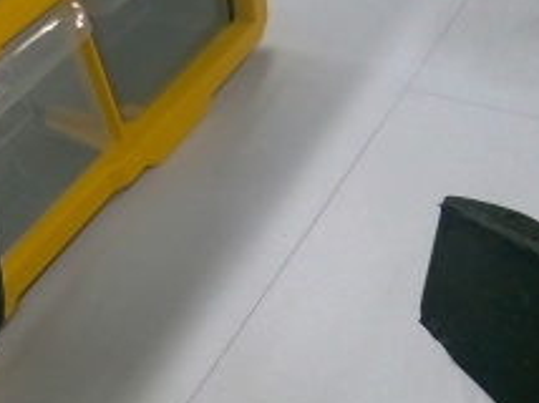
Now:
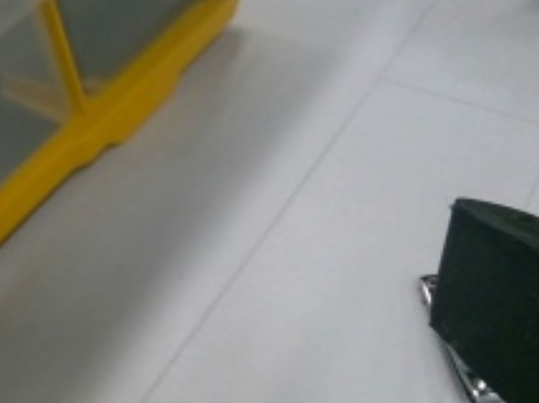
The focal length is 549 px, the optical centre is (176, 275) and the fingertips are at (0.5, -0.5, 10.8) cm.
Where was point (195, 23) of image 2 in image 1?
[224, 47]
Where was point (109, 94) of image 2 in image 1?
[145, 119]
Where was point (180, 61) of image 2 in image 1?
[211, 84]
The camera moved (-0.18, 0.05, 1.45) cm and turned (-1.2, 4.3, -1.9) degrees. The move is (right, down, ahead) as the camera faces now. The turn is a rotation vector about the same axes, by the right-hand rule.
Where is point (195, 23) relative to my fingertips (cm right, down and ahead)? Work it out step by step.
Same point in image 1: (224, 47)
Lens distortion: small
Without the rotation = (224, 47) rotated by (1.2, -4.3, 1.9) degrees = (191, 35)
Shift in y = 35 - 23 = 12 px
Pixels from centre = 35 - 275 = -240 px
Depth = (focal length × move down - pixels from centre × move ahead) / shift = (549 × 0.05 - (-240) × 1.45) / 12 = (27.45 - (-348)) / 12 = 375.45 / 12 = 31.3 cm
Right of the camera = (x - centre x) × depth / focal length = (195 - 176) × 31.3 / 549 = 1.1 cm
Down from the camera = (y - centre y) × depth / focal length = (23 - 275) × 31.3 / 549 = -14.4 cm
From the fingertips = (right, down, depth) - fingertips = (1.1, -14.4, 31.3) - (0.5, -0.5, 10.8) = (0.6, -13.9, 20.5) cm
Is that point where the fingertips would close? no
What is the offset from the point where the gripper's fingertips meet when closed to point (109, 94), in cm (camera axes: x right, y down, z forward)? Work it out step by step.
Same point in image 1: (145, 119)
Lens distortion: small
Without the rotation = (145, 119) rotated by (1.2, -4.3, 1.9) degrees = (109, 104)
Shift in y = 104 - 94 = 10 px
Pixels from centre = 104 - 275 = -171 px
Depth = (focal length × move down - pixels from centre × move ahead) / shift = (549 × 0.05 - (-171) × 1.45) / 10 = (27.45 - (-247.95)) / 10 = 275.4 / 10 = 27.5 cm
Right of the camera = (x - centre x) × depth / focal length = (109 - 176) × 27.5 / 549 = -3.4 cm
Down from the camera = (y - centre y) × depth / focal length = (94 - 275) × 27.5 / 549 = -9.1 cm
From the fingertips = (right, down, depth) - fingertips = (-3.4, -9.1, 27.5) - (0.5, -0.5, 10.8) = (-3.9, -8.6, 16.7) cm
Is that point where the fingertips would close? no
